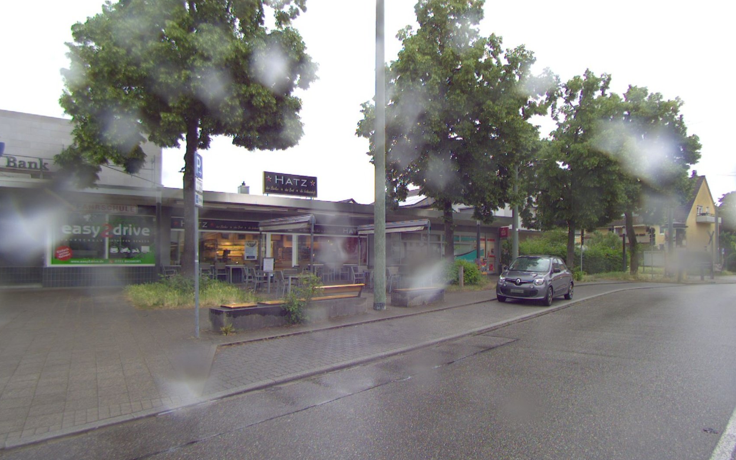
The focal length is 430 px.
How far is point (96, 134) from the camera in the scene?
1105 cm

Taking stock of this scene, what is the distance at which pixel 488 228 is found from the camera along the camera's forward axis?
30.0m

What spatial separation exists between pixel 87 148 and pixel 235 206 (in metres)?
8.76

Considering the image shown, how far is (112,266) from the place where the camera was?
17181 mm

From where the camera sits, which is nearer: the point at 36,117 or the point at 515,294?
the point at 515,294

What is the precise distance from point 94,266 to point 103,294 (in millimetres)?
4694

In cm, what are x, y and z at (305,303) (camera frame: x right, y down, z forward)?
(-136, 153, 915)

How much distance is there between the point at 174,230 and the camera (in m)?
20.1

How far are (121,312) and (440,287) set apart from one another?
11030 millimetres

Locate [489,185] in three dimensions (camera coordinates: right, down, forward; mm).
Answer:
(5670, -1998, 20294)

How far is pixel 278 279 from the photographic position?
1664 cm

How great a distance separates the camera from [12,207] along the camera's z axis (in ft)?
54.6

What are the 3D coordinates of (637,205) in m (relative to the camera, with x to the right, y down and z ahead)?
(19.17, -1.67, 31.20)

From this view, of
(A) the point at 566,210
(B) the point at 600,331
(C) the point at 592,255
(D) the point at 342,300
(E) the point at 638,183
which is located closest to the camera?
(B) the point at 600,331

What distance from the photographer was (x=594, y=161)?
2388 centimetres

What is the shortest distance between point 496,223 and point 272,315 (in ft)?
80.6

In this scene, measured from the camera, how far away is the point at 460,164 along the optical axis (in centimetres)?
1946

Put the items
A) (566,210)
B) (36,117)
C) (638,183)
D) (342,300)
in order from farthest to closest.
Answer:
(638,183)
(566,210)
(36,117)
(342,300)

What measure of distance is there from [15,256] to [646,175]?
33.2 m

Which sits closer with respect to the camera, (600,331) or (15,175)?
(600,331)

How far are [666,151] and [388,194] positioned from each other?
2155 centimetres

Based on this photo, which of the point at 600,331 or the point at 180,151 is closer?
the point at 600,331

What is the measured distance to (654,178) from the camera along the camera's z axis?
88.9ft
